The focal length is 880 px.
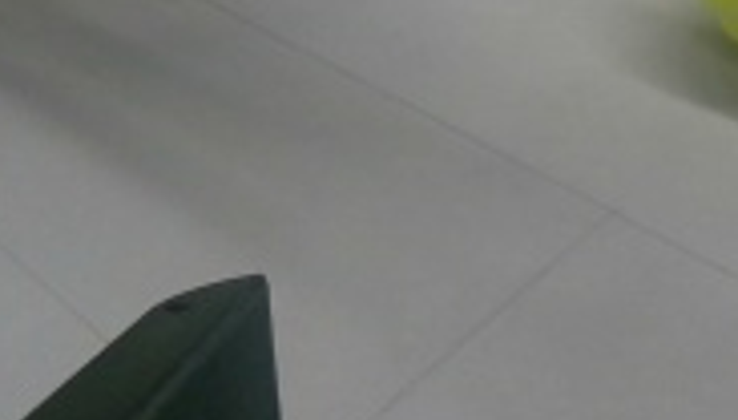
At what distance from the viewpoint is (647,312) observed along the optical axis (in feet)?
0.544

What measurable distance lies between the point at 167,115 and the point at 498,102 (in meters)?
0.083

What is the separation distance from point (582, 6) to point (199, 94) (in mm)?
110

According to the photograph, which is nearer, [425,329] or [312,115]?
[425,329]

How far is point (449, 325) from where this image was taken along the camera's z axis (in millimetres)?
171

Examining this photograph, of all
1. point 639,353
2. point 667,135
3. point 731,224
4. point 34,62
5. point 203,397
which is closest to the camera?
point 203,397

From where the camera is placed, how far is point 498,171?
204mm

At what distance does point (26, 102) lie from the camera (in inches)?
9.66

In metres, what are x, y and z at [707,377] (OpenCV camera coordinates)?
(0.062, 0.031, 0.152)

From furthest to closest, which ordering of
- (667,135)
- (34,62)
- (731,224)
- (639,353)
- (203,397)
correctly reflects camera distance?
(34,62) → (667,135) → (731,224) → (639,353) → (203,397)

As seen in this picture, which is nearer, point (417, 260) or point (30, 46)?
point (417, 260)

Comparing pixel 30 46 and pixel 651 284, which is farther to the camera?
pixel 30 46

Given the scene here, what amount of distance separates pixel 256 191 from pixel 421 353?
0.206 feet

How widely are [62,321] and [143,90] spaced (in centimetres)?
7.9

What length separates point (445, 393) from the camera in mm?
158

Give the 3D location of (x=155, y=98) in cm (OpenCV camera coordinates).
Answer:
(-5.2, -2.8, 24.1)

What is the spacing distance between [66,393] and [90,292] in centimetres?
11.4

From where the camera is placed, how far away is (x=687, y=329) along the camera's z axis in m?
0.161

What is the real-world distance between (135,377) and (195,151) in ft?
0.476

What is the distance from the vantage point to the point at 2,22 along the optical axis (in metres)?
0.279

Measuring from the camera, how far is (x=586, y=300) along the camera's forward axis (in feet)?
0.559

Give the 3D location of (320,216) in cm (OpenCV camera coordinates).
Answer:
(-1.0, 0.2, 20.0)

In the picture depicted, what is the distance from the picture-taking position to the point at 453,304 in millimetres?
175
